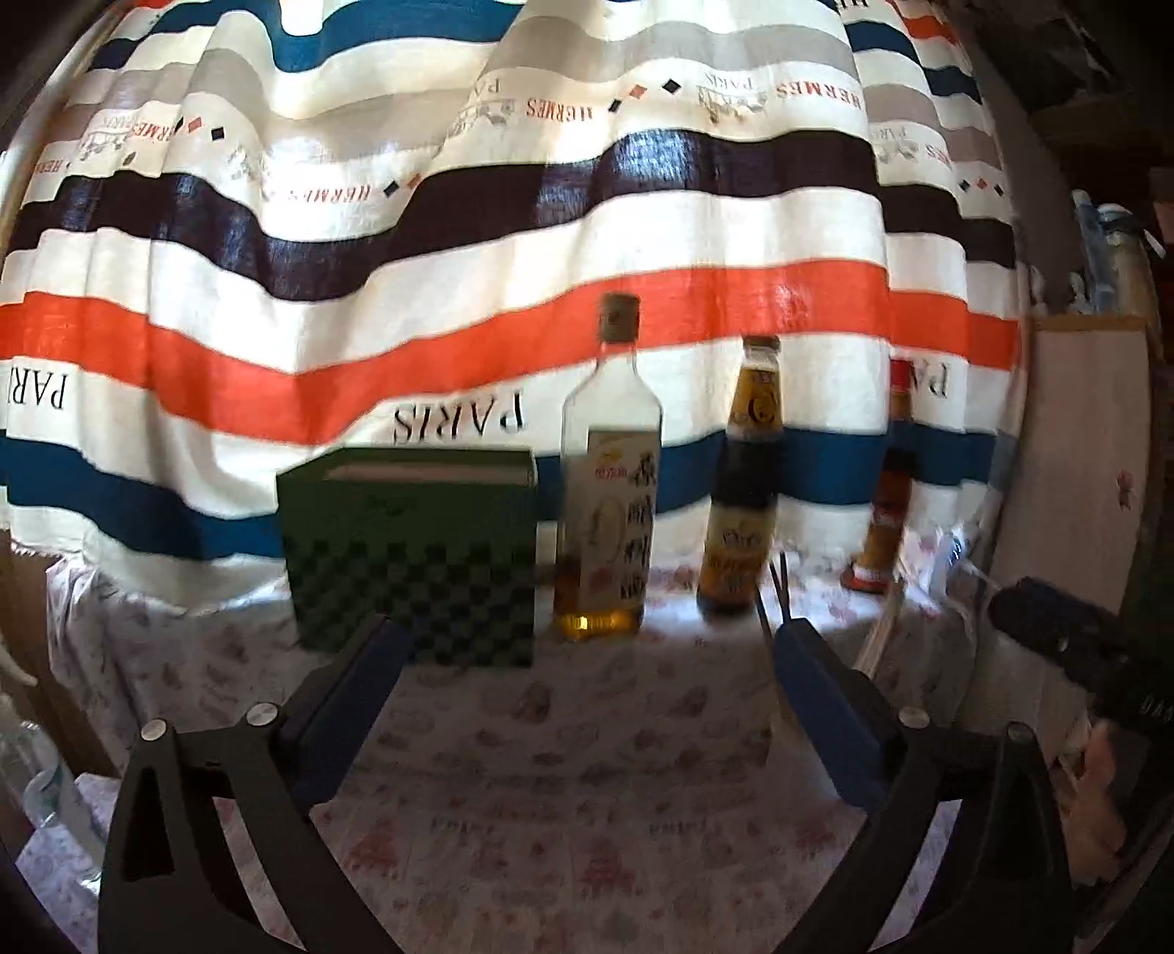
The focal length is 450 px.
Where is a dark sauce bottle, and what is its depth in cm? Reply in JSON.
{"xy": [745, 485], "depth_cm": 35.5}
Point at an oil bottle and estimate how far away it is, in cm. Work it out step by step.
Position in the image: (610, 485)
Edge pixels: (561, 465), (658, 469)
Apparent span = sqrt((658 - 561)**2 + (469 - 465)**2) = 97 px
Real span ~ 7.0 cm
Distance = focal length * real span / apparent span = 450 * 7.0 / 97 = 32.5 cm
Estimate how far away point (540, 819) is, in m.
0.296
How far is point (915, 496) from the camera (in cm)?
39.0
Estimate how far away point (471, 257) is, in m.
0.298
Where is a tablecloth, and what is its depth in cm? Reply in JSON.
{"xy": [573, 771], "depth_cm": 34.1}
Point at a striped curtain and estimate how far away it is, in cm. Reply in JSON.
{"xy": [514, 221], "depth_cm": 30.3}
